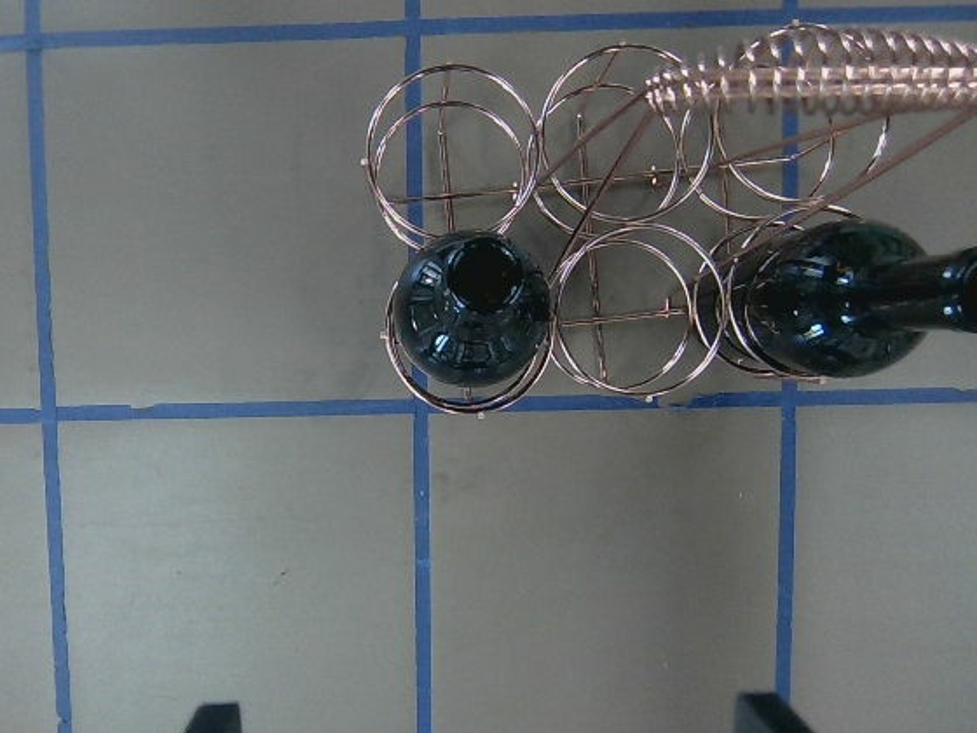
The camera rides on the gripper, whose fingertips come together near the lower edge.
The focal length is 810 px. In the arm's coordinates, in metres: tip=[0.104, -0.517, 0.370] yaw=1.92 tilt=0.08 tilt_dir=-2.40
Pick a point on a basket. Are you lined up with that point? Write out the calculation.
Basket: pixel (628, 173)
Going straight down, the gripper lands at: (460, 496)
Gap right in the picture ≈ 0.109 m
Gap up in the picture ≈ 0.205 m
Picture right, in the arm's axes = (cos(yaw), sin(yaw)) = (cos(1.92), sin(1.92)) = (-0.342, 0.940)
Picture up, in the arm's axes = (-sin(yaw), cos(yaw)) = (-0.940, -0.342)
Move = gap right × picture right + gap up × picture up = 0.109 × (-0.342, 0.940) + 0.205 × (-0.940, -0.342) = (-0.230, 0.032) m
Target = tip + move = (0.104, -0.517) + (-0.230, 0.032) = (-0.126, -0.485) m
Distance to move = √((-0.230)² + 0.032²) = 0.232 m
Lined up (within 0.02 m)? 0.232 ≥ 0.02, so no
